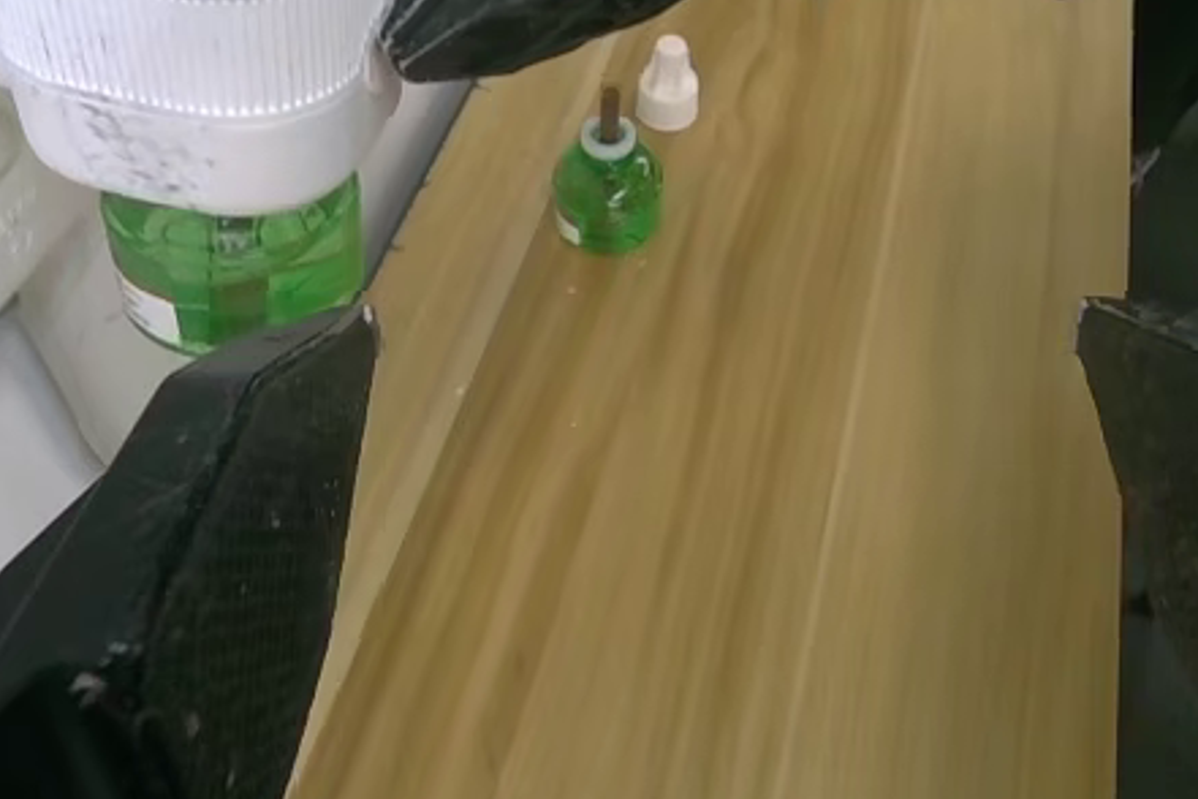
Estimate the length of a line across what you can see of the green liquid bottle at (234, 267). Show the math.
Actual size ≈ 3.9 cm
Endpoints: (121, 276), (362, 258)
Apparent size = sqrt((362 - 121)^2 + (276 - 258)^2) = 242 px
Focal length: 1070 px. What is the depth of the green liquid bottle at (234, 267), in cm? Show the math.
Depth = focal length * actual size / apparent size = 1070 * 3.9 / 242 = 17.2 cm
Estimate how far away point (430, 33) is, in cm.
15.1
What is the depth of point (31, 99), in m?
0.14
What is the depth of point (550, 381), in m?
0.39
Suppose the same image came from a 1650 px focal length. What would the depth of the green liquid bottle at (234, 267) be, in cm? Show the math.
Depth = focal length * actual size / apparent size = 1650 * 3.9 / 242 = 26.6 cm
